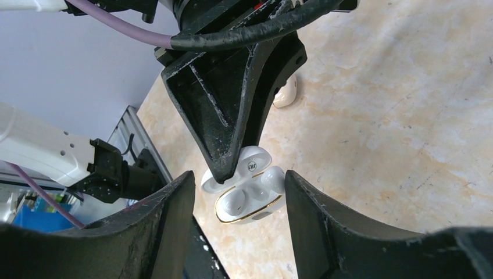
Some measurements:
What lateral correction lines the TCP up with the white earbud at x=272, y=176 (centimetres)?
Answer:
right 2.0
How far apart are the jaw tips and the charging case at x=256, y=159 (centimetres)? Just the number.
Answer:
1.8
